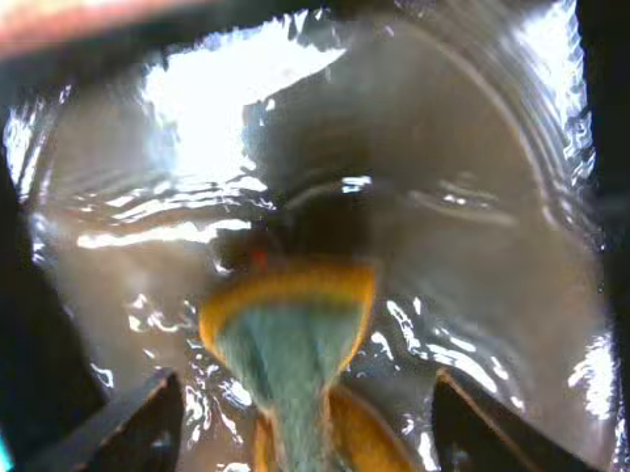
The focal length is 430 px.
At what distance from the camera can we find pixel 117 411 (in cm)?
7.1

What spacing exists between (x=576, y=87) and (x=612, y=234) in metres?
0.047

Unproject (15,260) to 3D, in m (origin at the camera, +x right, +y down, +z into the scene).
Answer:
(-0.095, 0.008, 0.132)

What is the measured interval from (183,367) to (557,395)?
5.13 inches

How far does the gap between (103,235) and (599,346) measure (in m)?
0.169

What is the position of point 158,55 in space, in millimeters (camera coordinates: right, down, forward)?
(-47, -54, 126)

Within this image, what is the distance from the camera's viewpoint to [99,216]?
135 millimetres

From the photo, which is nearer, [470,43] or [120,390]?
[470,43]

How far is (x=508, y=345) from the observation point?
5.74 inches

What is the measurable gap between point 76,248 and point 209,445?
83 millimetres

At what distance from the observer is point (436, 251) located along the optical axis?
0.139m

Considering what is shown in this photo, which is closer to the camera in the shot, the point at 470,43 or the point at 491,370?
the point at 470,43

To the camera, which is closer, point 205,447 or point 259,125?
point 259,125

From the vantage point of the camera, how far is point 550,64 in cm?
12.5

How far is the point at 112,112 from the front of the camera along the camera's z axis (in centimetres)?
12.9

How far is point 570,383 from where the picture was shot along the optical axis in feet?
0.486

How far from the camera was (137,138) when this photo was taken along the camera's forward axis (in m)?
0.130

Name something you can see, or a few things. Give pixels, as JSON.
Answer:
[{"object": "yellow-and-green sponge", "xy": [289, 327]}]
